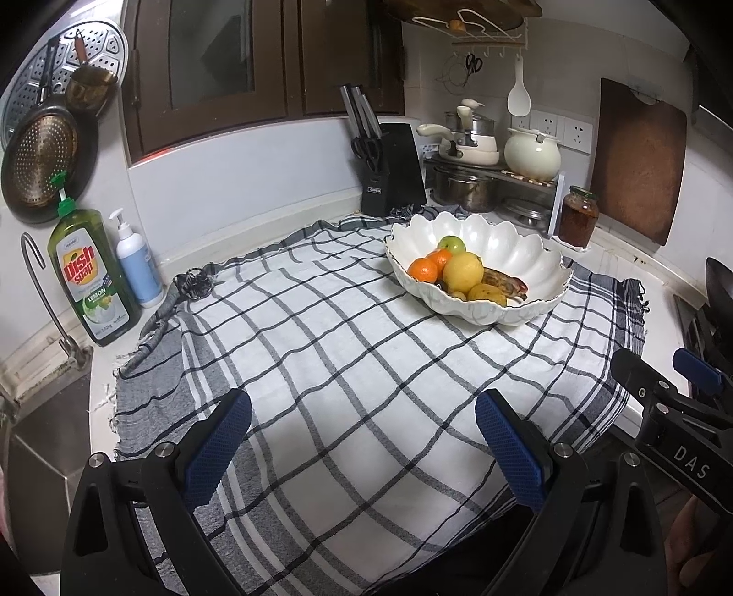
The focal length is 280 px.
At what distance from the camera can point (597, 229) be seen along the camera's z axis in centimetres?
57.1

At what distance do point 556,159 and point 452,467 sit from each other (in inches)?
28.47

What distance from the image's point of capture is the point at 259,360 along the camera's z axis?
12.25 inches

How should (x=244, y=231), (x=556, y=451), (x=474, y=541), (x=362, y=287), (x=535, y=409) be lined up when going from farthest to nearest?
(x=244, y=231)
(x=362, y=287)
(x=535, y=409)
(x=474, y=541)
(x=556, y=451)

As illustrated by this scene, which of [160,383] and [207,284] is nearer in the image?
[160,383]

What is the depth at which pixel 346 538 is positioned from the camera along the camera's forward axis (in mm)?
163

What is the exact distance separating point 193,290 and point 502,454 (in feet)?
1.592

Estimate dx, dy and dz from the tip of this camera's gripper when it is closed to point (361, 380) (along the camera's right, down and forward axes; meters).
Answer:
(-0.002, 0.037, 0.157)

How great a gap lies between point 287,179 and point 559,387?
0.617 m

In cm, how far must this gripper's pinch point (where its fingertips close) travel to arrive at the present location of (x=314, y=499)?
13.7

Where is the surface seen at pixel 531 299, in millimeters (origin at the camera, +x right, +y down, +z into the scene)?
(251, -19, 367)

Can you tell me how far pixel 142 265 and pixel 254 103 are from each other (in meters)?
0.414

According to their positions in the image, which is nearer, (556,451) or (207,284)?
(556,451)

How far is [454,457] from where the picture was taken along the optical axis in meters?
0.213

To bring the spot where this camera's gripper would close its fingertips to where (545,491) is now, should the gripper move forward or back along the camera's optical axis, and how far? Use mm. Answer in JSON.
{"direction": "back", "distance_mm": 79}

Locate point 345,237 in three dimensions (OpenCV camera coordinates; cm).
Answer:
(-3.8, -15.3, 56.9)

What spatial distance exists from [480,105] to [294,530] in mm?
928

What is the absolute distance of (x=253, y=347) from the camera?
0.329m

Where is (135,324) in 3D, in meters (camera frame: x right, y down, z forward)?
(-0.394, 0.022, 0.371)

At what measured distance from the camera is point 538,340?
31.6 centimetres

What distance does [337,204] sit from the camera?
2.142ft

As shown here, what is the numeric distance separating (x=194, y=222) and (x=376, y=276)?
1.222ft

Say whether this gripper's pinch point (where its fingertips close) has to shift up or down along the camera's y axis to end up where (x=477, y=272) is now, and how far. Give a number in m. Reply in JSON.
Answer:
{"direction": "up", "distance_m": 0.086}

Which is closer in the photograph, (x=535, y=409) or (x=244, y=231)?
(x=535, y=409)

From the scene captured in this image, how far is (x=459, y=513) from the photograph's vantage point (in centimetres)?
17.5

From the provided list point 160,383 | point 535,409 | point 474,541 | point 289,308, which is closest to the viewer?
point 474,541

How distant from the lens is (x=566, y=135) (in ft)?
1.681
